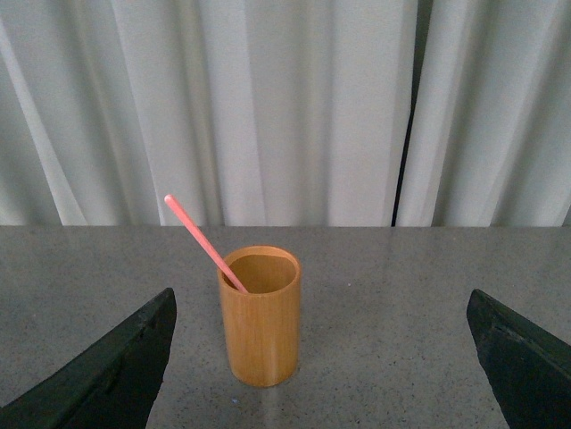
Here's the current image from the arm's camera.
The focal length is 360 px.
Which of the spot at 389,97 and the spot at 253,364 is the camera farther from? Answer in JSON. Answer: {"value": "spot at 389,97"}
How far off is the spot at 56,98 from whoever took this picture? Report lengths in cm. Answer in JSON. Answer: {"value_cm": 54.1}
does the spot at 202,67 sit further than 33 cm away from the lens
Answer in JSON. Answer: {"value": true}
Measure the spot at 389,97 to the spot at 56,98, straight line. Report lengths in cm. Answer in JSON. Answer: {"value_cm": 50.8}
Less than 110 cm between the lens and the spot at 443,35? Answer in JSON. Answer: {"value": true}
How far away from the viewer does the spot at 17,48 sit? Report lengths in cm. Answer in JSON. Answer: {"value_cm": 49.0}
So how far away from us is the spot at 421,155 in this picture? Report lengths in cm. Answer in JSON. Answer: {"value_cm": 58.8}
